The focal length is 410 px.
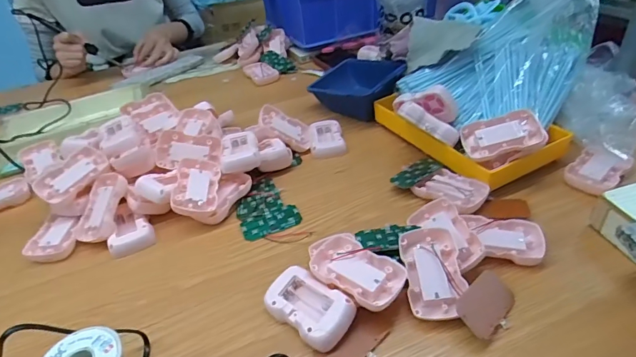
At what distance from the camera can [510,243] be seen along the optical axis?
0.430 meters

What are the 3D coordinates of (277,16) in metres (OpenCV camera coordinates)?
(-0.095, -0.381, 0.965)

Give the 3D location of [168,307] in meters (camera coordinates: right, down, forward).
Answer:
(-0.155, 0.133, 0.424)

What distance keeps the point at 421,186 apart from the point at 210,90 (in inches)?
21.27

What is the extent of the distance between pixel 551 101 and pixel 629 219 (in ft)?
0.680

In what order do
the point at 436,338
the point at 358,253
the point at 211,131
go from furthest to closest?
the point at 211,131
the point at 358,253
the point at 436,338

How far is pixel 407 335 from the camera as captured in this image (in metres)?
0.372

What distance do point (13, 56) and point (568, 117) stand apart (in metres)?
2.473

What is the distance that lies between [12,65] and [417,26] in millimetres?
2241

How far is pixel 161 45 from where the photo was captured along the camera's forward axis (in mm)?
944

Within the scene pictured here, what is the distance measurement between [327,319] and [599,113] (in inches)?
18.67

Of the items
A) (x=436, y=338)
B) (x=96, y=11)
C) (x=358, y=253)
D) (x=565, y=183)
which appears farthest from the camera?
(x=96, y=11)

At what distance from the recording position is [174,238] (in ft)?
1.662

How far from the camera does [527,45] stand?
568 mm

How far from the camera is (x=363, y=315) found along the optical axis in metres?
0.381

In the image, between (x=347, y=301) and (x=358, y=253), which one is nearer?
(x=347, y=301)

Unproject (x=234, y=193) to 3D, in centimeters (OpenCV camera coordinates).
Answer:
(-11.0, 1.9, 53.8)

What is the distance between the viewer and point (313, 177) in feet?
1.875

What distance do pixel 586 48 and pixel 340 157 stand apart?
1.247ft

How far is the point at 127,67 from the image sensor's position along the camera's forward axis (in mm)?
956

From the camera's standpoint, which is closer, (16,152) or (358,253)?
(358,253)

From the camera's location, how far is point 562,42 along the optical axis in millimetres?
582

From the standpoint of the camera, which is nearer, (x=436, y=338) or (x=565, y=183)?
(x=436, y=338)
